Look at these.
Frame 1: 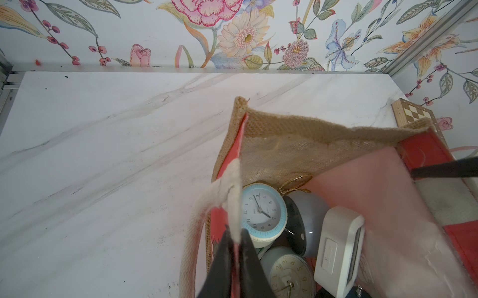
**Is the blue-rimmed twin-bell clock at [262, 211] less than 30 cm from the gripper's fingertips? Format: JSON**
{"answer": true}

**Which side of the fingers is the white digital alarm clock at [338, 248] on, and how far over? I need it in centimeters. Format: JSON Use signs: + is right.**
{"right_cm": 10.4}

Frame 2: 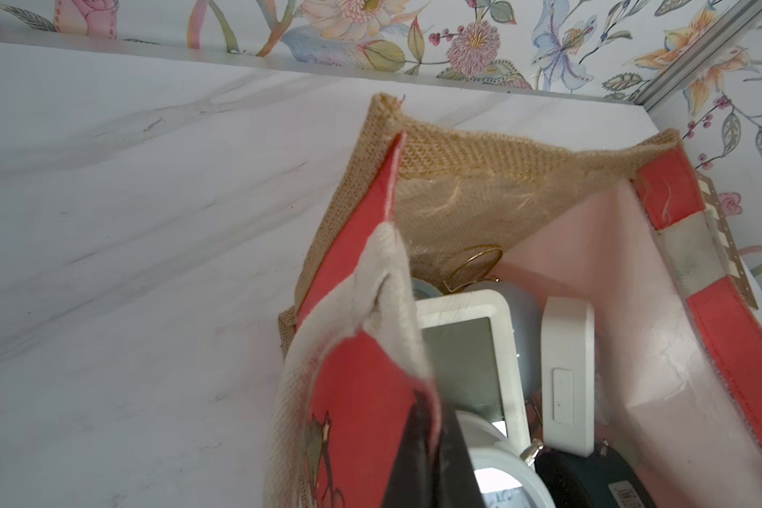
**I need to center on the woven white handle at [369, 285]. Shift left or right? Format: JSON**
{"answer": "left"}

